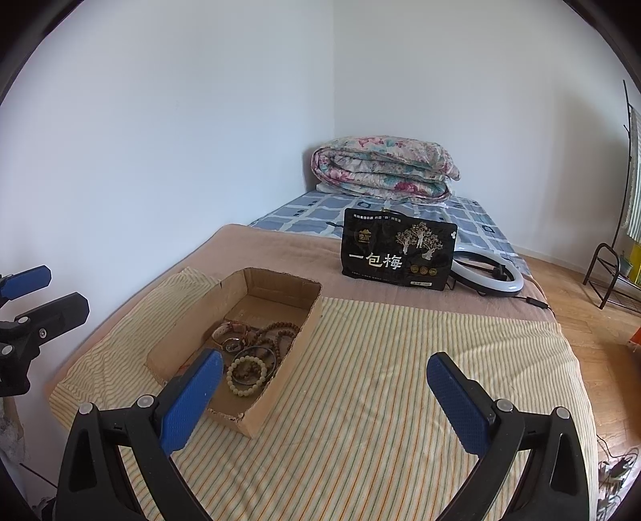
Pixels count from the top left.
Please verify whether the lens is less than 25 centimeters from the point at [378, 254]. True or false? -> false
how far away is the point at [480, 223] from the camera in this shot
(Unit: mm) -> 961 millimeters
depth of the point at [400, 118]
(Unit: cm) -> 130.0 centimeters
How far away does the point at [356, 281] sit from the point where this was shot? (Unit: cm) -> 52.5 centimeters
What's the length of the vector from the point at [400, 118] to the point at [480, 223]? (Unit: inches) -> 34.7 inches
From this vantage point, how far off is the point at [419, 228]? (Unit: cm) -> 45.5 centimeters
